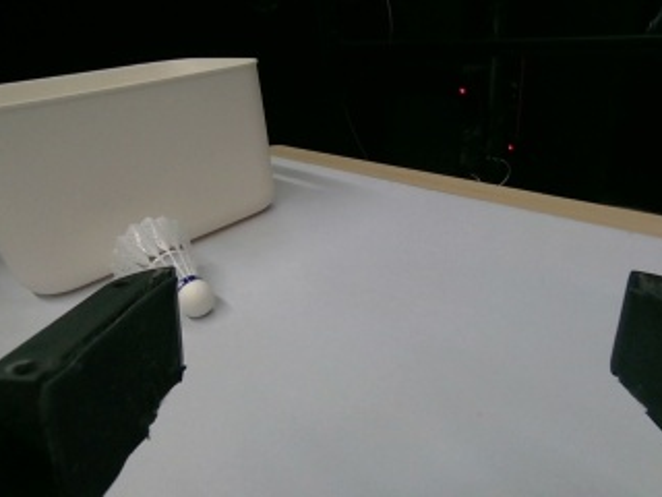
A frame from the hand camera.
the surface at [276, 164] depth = 25 inches
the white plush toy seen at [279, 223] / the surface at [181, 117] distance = no white plush toy in view
